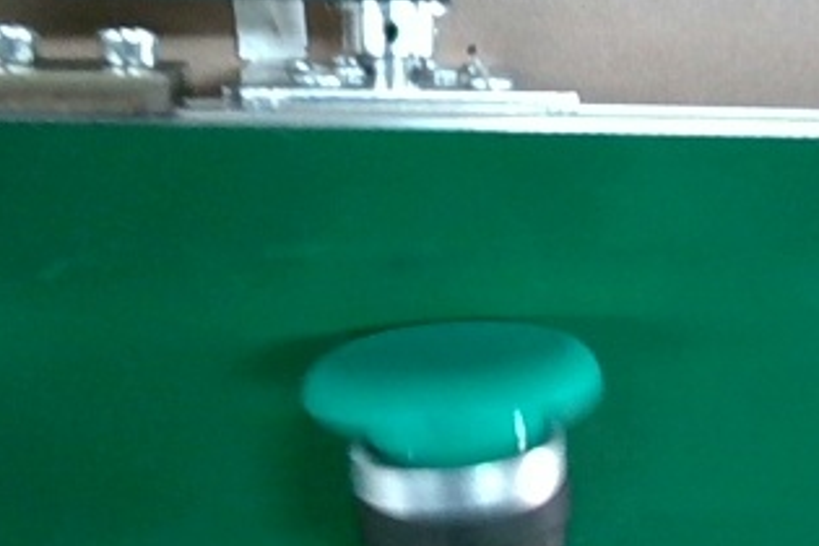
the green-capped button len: 0.041 m
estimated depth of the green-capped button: 0.132 m
